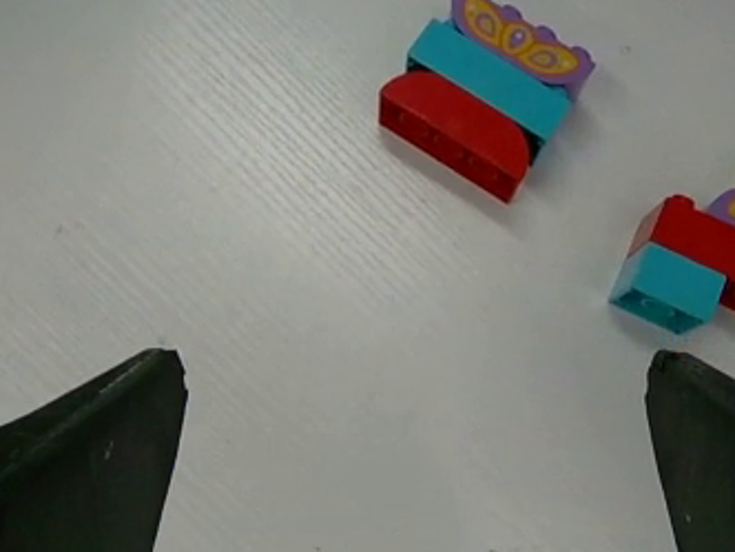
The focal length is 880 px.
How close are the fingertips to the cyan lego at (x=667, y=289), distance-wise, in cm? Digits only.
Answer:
18.9
